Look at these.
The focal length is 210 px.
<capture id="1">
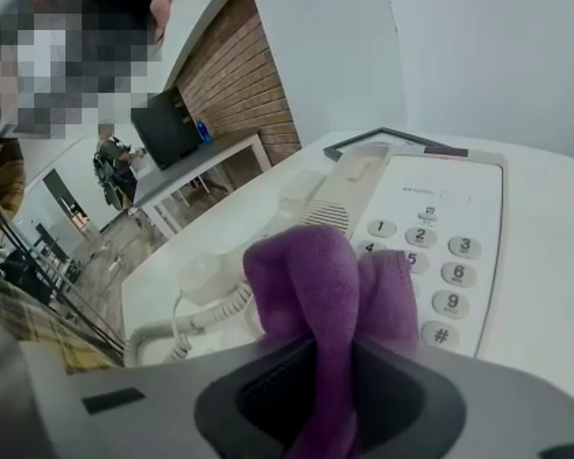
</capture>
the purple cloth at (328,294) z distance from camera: 94 mm
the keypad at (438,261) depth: 101 mm
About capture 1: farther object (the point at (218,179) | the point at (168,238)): the point at (218,179)
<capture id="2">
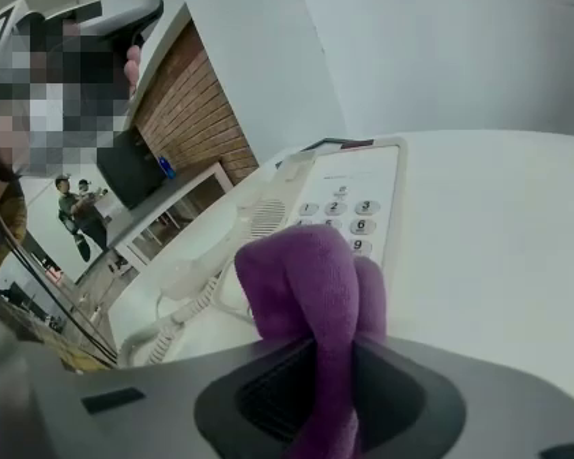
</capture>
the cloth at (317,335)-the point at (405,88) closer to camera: the cloth at (317,335)
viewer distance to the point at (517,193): 142 mm
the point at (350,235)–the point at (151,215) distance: 1221 mm
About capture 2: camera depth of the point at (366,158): 192 mm
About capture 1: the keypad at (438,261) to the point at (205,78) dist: 1833 mm
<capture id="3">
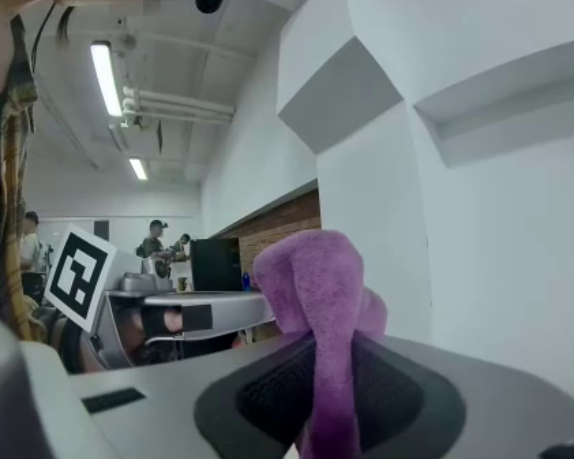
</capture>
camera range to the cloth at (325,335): 94 mm
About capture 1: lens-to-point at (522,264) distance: 103 mm
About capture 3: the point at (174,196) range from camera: 4790 mm
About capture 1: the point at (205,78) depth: 1344 mm
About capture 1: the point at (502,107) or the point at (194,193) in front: the point at (502,107)
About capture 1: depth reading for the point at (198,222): 385 mm
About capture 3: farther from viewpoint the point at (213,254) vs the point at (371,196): the point at (213,254)
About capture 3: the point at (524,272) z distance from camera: 281 mm
